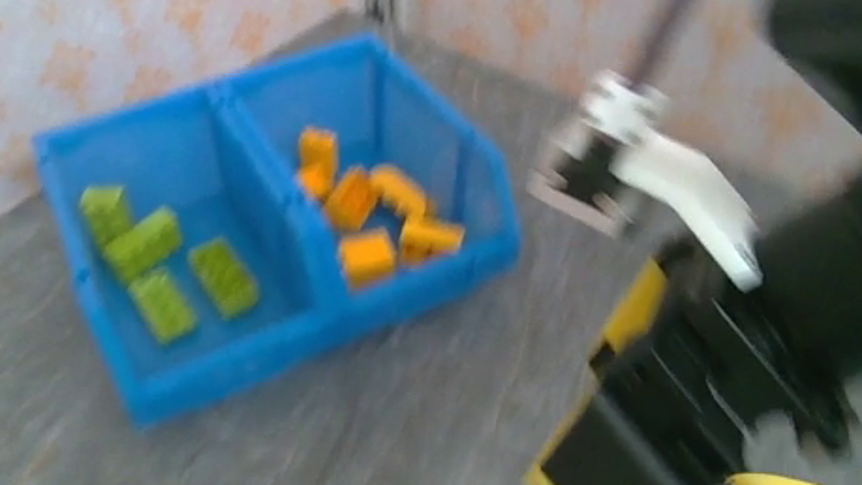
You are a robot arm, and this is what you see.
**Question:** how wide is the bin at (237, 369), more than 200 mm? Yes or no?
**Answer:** yes

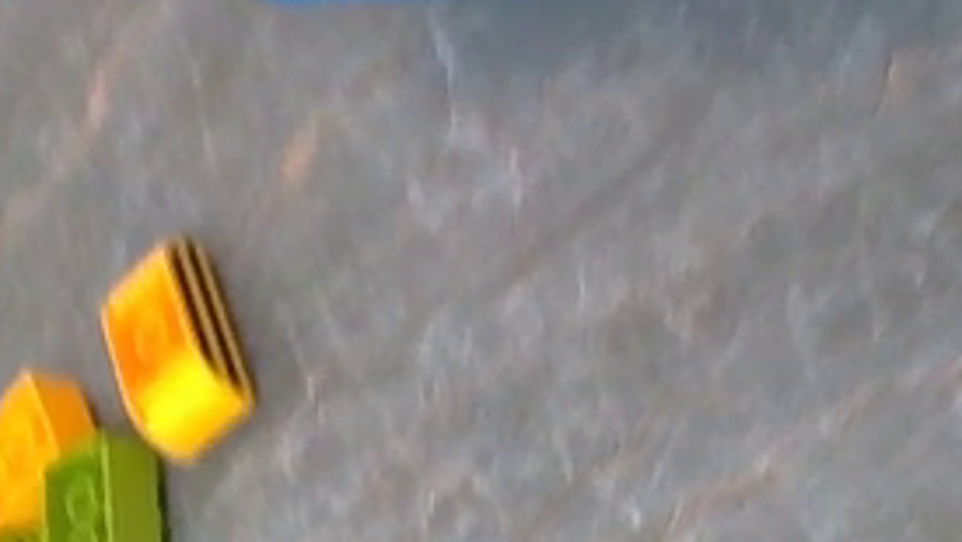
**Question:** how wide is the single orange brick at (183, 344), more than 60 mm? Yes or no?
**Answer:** no

